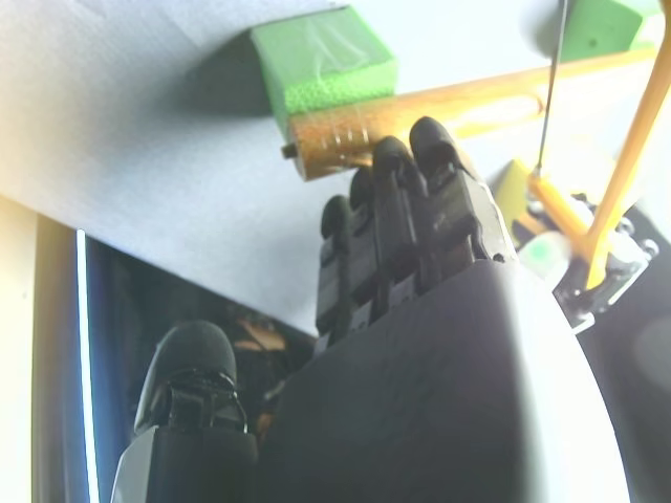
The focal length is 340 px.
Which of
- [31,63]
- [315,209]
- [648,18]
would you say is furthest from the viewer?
[315,209]

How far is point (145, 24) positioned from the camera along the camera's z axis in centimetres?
16.7

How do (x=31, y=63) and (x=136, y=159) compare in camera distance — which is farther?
(x=136, y=159)

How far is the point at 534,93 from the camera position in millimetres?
189

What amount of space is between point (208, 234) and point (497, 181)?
32.7cm

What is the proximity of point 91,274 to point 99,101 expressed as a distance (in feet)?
1.510

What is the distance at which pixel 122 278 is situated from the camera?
609mm

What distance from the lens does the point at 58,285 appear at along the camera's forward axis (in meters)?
0.466

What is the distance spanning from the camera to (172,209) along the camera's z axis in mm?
266

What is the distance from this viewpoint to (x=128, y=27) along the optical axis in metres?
0.165

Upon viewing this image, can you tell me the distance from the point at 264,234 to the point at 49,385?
318 millimetres

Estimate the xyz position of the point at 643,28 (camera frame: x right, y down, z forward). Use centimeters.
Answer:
(19.0, -16.0, 22.3)

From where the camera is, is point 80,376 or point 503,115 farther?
point 80,376

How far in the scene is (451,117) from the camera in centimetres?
17.9

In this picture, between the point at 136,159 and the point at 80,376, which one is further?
the point at 80,376

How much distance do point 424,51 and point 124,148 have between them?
0.209m

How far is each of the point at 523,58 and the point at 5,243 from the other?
63.2cm

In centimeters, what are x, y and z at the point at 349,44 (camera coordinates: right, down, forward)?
(-0.5, -11.3, 17.4)

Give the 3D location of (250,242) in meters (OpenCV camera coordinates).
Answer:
(-0.106, -0.024, 0.336)

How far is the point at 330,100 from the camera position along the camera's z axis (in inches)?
6.68

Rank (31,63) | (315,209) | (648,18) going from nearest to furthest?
(31,63)
(648,18)
(315,209)

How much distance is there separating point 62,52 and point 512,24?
0.930ft

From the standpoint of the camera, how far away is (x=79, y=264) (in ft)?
1.700
